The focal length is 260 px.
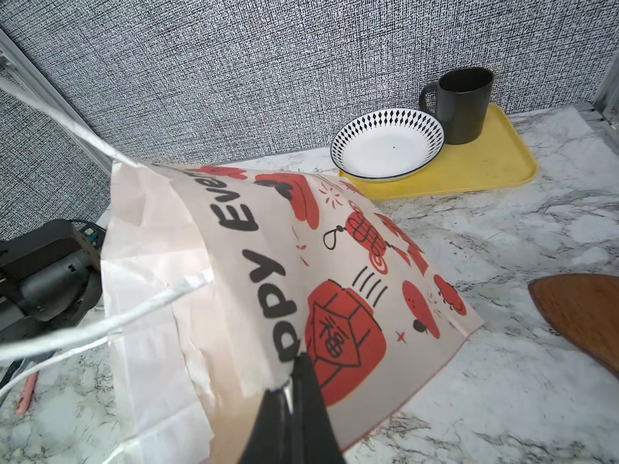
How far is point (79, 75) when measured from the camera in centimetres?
61.0

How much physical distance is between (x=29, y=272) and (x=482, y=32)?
0.706 m

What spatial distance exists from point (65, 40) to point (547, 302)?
100.3 centimetres

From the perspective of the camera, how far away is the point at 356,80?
0.561 m

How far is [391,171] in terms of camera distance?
0.522 m

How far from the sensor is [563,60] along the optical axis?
499 millimetres

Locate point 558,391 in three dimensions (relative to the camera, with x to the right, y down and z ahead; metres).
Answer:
(0.250, 0.150, 0.287)

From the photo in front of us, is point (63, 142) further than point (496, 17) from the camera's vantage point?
Yes

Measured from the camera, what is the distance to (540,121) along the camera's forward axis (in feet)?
1.702

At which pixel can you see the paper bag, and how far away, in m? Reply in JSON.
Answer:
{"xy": [289, 260], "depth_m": 0.112}

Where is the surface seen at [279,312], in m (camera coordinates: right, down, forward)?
(-0.011, 0.027, 0.092)

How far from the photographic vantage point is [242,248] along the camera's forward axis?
0.327 feet

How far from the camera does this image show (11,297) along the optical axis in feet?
0.606

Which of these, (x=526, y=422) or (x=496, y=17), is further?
(x=496, y=17)

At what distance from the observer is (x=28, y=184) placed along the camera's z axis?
0.607 m

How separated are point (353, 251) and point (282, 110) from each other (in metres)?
0.555

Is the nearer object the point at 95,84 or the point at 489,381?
the point at 489,381

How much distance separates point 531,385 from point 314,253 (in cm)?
30.5
